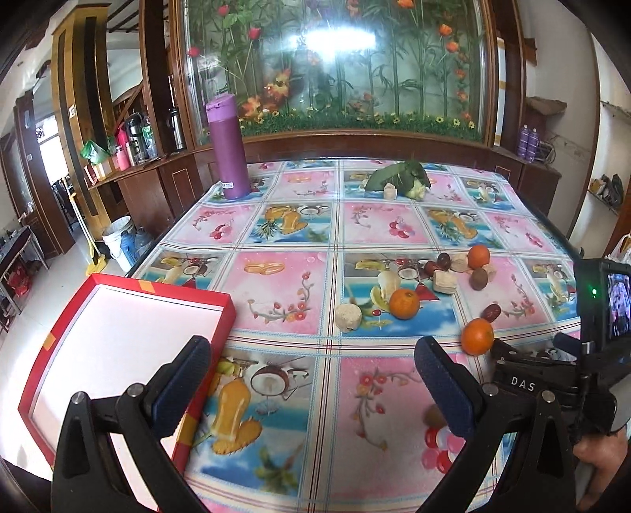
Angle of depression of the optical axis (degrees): 38°
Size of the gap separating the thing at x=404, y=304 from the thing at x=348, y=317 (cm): 3.0cm
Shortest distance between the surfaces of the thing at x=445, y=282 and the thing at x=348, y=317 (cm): 8.9cm
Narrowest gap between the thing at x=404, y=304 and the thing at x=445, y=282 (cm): 3.7cm
